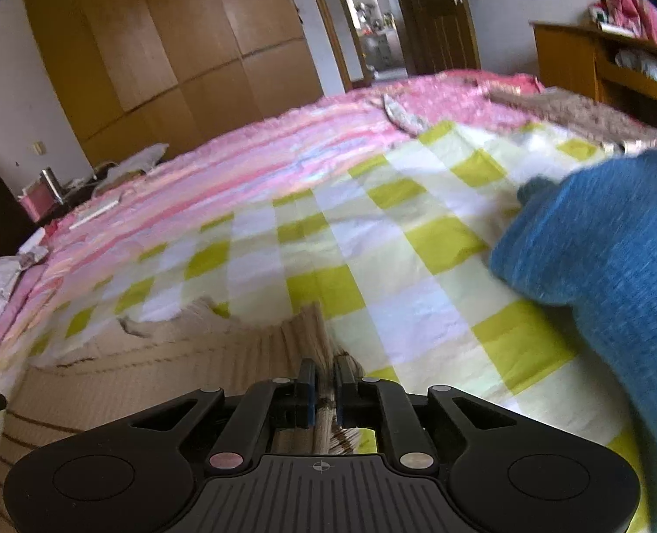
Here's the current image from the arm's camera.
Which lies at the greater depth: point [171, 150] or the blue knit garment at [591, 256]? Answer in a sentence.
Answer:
Point [171, 150] is the farther one.
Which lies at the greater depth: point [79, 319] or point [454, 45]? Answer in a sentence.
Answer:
Point [454, 45] is the farther one.
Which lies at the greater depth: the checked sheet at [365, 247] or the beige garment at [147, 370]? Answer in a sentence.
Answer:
The checked sheet is the farther one.
